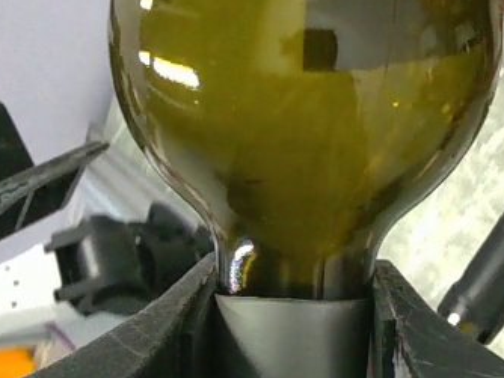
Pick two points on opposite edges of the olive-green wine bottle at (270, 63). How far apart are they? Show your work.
Actual size ≈ 6.6 cm
Endpoints: (112, 63), (497, 63)
Apparent size = 497 − 112 = 385 px
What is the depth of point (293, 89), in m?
0.10
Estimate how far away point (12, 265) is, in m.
0.57
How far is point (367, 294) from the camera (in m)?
0.12
